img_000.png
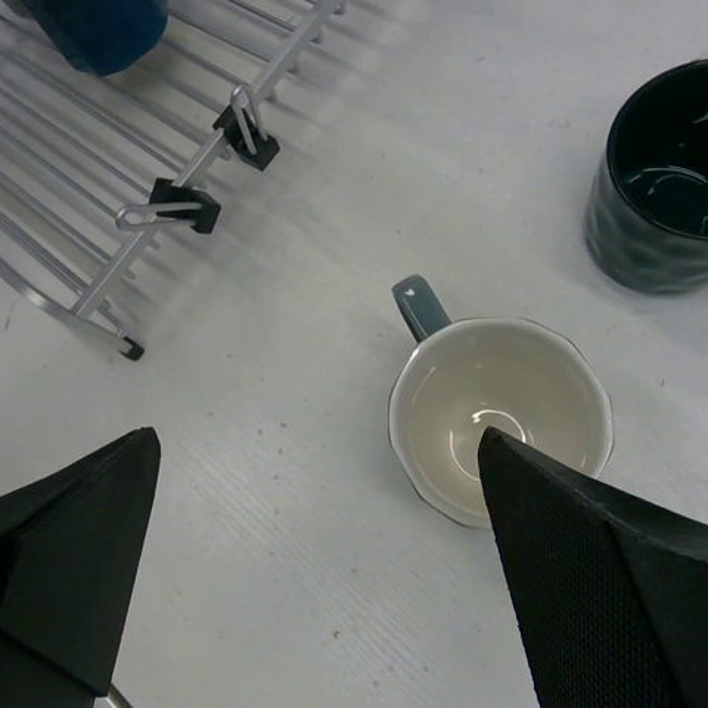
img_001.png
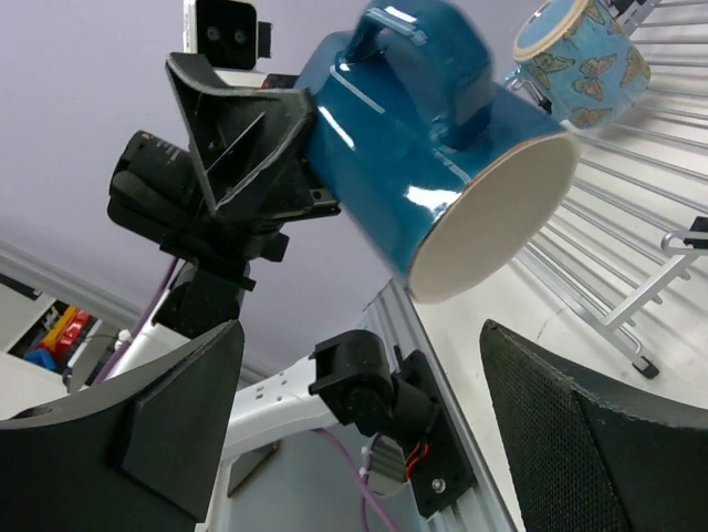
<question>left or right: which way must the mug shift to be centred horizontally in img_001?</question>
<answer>left</answer>
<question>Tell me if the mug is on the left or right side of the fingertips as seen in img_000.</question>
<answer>right</answer>
